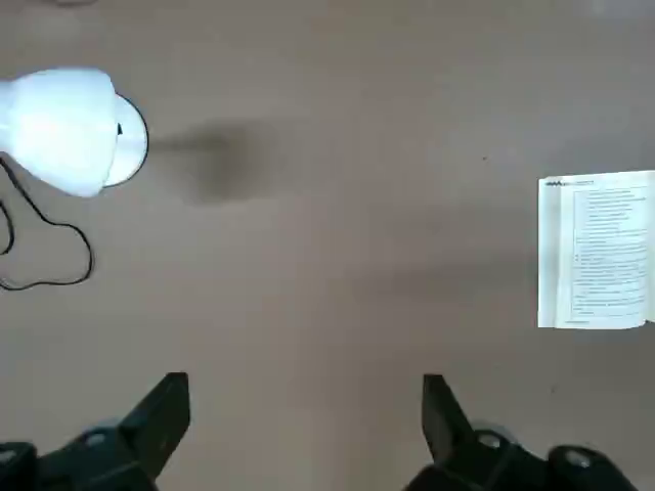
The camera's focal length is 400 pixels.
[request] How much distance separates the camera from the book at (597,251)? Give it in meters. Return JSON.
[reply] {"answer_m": 0.59}
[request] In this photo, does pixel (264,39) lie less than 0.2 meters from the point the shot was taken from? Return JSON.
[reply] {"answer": false}
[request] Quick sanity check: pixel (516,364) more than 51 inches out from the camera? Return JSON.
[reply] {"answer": false}
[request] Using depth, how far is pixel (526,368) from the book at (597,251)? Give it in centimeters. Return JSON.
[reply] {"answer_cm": 22}
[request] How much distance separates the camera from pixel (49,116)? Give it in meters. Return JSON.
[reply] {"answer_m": 0.30}
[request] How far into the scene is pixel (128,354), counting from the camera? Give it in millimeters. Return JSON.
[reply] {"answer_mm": 635}
